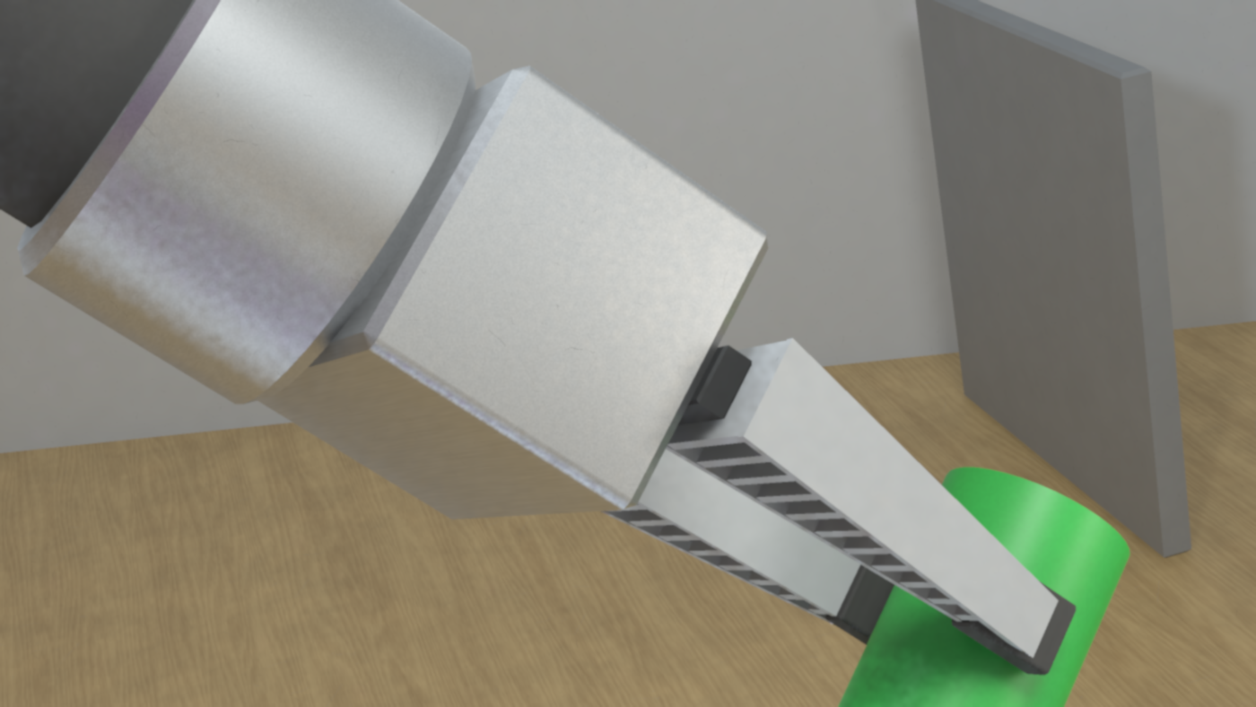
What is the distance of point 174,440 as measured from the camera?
9.369ft

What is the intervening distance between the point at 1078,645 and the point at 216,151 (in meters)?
0.191

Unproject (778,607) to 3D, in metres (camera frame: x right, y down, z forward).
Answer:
(0.151, 0.255, 2.157)

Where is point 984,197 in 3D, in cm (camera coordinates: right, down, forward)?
(38.5, -16.8, 232.3)

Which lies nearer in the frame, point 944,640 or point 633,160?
point 633,160

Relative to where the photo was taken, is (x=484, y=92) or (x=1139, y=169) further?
(x=1139, y=169)

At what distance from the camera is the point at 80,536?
8.588 ft

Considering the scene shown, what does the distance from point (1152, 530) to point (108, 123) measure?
189.3 centimetres

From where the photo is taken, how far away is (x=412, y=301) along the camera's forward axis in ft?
1.102

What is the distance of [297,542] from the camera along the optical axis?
2.494 meters

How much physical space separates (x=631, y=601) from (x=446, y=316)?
190.2 cm

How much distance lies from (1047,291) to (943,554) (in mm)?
1883

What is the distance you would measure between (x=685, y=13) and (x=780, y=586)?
85.03 inches

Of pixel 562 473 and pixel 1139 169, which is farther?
pixel 1139 169

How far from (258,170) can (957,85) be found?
203.9 cm

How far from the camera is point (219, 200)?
1.098ft

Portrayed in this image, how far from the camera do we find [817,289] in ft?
8.756

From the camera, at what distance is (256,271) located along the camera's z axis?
0.340 meters

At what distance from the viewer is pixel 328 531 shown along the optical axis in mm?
2507

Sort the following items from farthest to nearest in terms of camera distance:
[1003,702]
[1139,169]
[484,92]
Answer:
1. [1139,169]
2. [1003,702]
3. [484,92]

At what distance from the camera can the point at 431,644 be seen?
221.0cm

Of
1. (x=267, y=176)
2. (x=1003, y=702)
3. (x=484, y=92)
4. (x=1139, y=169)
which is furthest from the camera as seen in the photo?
(x=1139, y=169)

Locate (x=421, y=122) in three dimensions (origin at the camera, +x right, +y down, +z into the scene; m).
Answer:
(-0.033, -0.037, 0.347)
